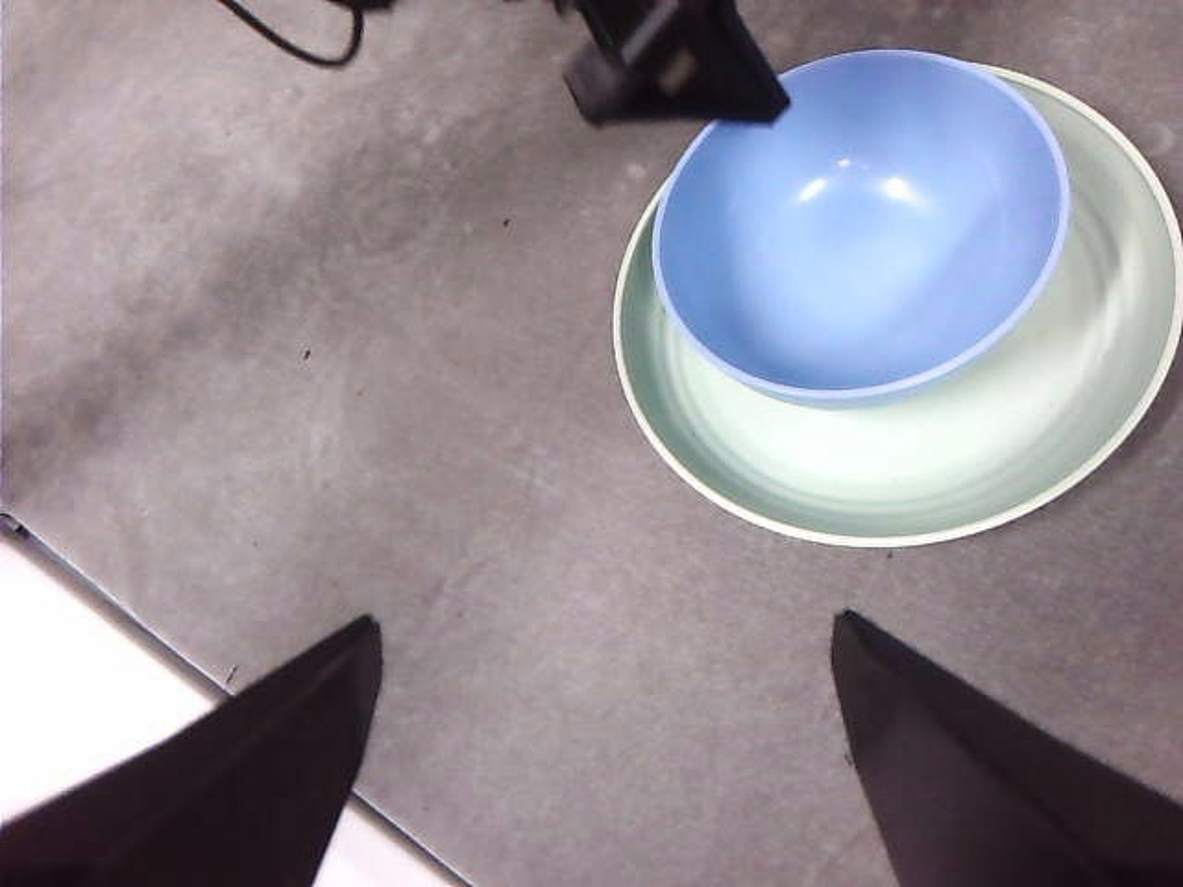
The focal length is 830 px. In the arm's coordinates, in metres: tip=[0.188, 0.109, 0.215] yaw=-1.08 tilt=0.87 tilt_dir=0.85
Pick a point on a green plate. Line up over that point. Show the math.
Green plate: pixel (954, 461)
Where the gripper would land: (817, 747)
Offset right in the picture: about 0.060 m
Offset up in the picture: about 0.097 m
Picture right, in the arm's axes = (cos(yaw), sin(yaw)) = (cos(-1.08), sin(-1.08)) = (0.471, -0.882)
Picture up, in the arm's axes = (-sin(yaw), cos(yaw)) = (0.882, 0.471)
Move = offset right * picture right + offset up * picture up = 0.060 * (0.471, -0.882) + 0.097 * (0.882, 0.471) = (0.114, -0.007) m
Target = tip + move = (0.188, 0.109) + (0.114, -0.007) = (0.302, 0.102) m
Distance to move = sqrt(0.114^2 + (-0.007)^2) = 0.114 m
Already lined up (within 0.02 m)? 0.114 >= 0.02, so no
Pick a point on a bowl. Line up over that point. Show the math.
Bowl: pixel (847, 248)
Where the gripper would land: (817, 747)
Offset right in the picture: about 0.033 m
Offset up in the picture: about 0.196 m
Picture right, in the arm's axes = (cos(yaw), sin(yaw)) = (cos(-1.08), sin(-1.08)) = (0.471, -0.882)
Picture up, in the arm's axes = (-sin(yaw), cos(yaw)) = (0.882, 0.471)
Move = offset right * picture right + offset up * picture up = 0.033 * (0.471, -0.882) + 0.196 * (0.882, 0.471) = (0.188, 0.063) m
Target = tip + move = (0.188, 0.109) + (0.188, 0.063) = (0.376, 0.172) m
Distance to move = sqrt(0.188^2 + 0.063^2) = 0.198 m
Already lined up (within 0.02 m)? 0.198 >= 0.02, so no
